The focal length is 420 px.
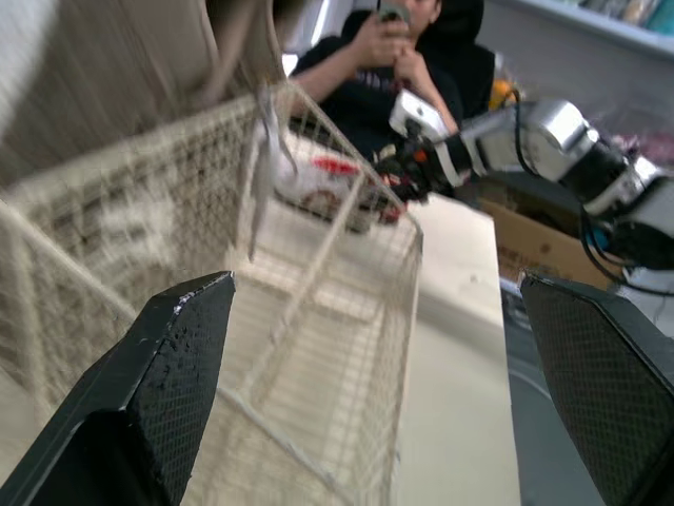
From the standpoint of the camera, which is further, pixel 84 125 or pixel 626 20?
pixel 626 20

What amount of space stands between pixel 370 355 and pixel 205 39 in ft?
0.890

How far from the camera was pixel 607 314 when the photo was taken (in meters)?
0.071

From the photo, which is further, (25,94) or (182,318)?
(25,94)

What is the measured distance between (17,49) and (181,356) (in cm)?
13.4

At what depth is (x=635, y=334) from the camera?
0.219 ft

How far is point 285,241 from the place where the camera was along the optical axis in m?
0.440

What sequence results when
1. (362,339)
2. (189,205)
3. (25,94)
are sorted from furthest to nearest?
(362,339) > (189,205) > (25,94)

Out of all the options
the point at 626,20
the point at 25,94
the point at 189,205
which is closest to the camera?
the point at 25,94

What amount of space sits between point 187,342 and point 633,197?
0.438 m

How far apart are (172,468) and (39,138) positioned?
13.0cm

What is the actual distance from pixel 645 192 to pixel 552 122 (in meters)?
0.105

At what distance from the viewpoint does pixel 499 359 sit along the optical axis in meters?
0.406

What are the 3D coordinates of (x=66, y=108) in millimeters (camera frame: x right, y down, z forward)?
(-93, -50, 142)

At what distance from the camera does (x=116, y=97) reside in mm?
144

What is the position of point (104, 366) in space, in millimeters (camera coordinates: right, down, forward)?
(-34, 17, 61)

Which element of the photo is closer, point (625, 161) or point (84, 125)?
point (84, 125)

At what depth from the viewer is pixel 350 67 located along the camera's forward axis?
99.4 centimetres

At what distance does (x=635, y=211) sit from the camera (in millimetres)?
378

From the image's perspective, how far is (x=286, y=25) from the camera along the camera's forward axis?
0.778ft

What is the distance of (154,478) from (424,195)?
0.460 meters

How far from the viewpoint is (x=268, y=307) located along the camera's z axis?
1.159ft

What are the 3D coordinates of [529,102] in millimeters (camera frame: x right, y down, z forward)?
(195, -150, 414)
